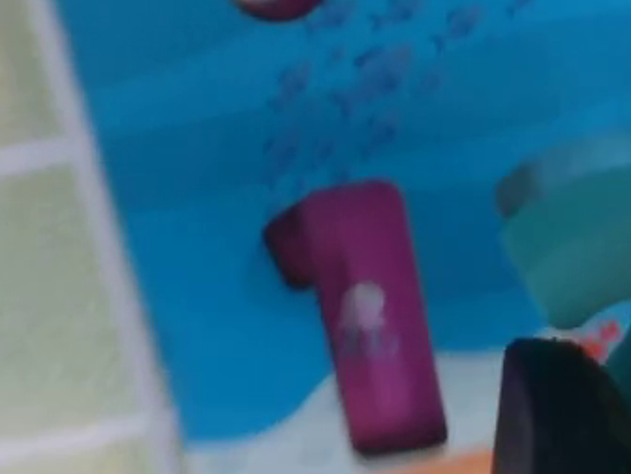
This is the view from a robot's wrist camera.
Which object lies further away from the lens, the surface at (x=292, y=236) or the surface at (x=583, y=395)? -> Of the pair the surface at (x=292, y=236) and the surface at (x=583, y=395), the one farther out is the surface at (x=292, y=236).
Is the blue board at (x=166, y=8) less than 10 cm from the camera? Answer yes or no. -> no
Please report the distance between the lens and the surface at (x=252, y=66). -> The camera is separated from the surface at (x=252, y=66) by 13.1 cm.
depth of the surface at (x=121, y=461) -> From the viewpoint of this photo, the surface at (x=121, y=461) is 16.2 cm away.
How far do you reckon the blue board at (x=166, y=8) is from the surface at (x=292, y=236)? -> The vector from the blue board at (x=166, y=8) to the surface at (x=292, y=236) has a length of 3.1 cm.
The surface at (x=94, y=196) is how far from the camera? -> Measured from the camera, the surface at (x=94, y=196) is 14.6 cm away.
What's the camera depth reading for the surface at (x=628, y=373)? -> As far as I can tell, the surface at (x=628, y=373) is 11.9 cm from the camera.
